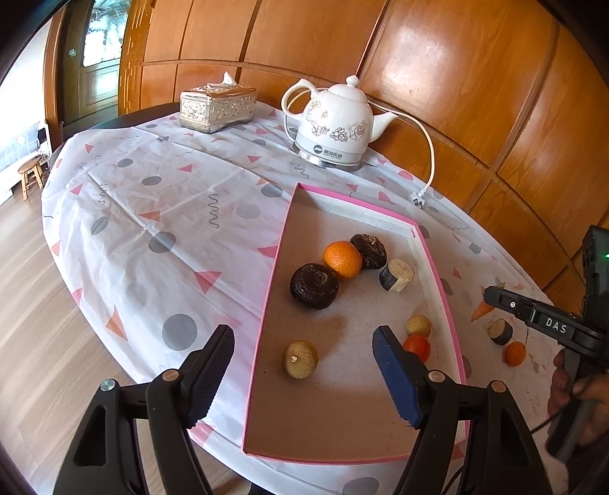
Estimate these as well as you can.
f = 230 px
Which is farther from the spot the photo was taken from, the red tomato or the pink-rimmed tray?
The red tomato
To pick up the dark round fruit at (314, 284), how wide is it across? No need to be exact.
Around 4 cm
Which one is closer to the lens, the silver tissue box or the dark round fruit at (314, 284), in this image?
The dark round fruit
